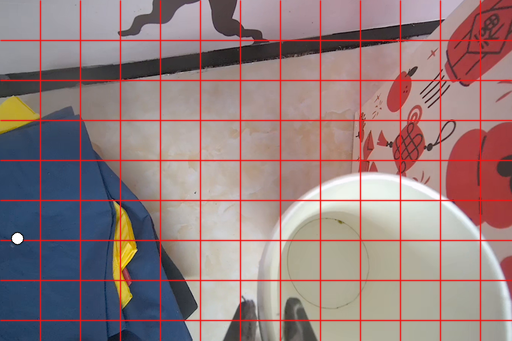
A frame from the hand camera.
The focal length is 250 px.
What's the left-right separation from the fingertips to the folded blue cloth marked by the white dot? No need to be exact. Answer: 23 centimeters left.
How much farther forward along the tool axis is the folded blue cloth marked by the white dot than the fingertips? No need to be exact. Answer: 13 centimeters.
